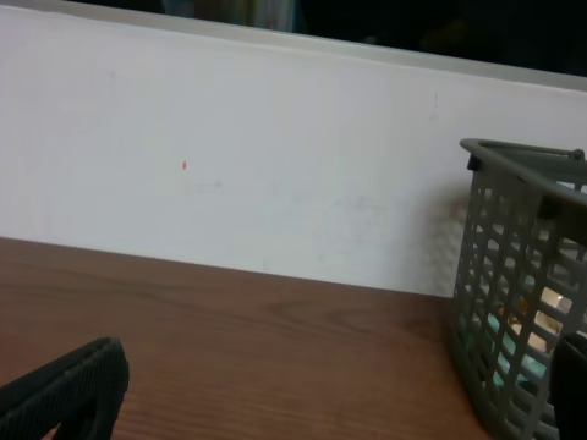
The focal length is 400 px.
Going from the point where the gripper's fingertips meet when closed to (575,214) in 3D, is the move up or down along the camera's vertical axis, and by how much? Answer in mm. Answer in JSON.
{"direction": "up", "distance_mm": 38}

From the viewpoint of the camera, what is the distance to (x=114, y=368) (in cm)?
7.4

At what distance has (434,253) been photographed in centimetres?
64.9

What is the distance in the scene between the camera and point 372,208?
0.631m

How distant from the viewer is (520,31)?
57.7 cm

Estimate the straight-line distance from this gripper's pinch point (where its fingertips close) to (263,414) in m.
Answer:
0.351

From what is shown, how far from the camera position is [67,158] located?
647mm

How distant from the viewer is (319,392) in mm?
439

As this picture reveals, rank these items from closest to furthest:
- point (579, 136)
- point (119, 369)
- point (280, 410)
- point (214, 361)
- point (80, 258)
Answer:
point (119, 369), point (280, 410), point (214, 361), point (579, 136), point (80, 258)

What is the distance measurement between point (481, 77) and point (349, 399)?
0.470 metres

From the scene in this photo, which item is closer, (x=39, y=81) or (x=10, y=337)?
(x=10, y=337)

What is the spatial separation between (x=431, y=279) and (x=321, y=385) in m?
0.310

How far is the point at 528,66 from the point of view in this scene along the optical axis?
591 mm

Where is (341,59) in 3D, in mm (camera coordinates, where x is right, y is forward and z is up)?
(69, 562, 229)

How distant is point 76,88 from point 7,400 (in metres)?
0.655

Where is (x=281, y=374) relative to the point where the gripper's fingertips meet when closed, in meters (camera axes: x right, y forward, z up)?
(-0.017, 0.364, -0.145)

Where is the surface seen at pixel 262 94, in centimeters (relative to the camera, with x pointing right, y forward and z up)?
(-4.5, 58.6, 18.4)

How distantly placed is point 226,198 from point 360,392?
355mm

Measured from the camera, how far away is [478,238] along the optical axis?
445 millimetres

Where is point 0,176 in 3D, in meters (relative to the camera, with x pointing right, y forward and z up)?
(-0.477, 0.668, 0.071)

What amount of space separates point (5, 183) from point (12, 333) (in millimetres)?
306

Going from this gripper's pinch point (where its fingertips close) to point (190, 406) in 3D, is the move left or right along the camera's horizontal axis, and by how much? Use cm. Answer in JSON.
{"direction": "left", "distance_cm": 10.8}

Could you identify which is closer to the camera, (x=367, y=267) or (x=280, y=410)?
(x=280, y=410)

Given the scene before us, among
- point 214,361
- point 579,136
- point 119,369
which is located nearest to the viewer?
point 119,369

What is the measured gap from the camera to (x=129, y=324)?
1.695ft

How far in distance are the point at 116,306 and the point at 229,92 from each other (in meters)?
0.340
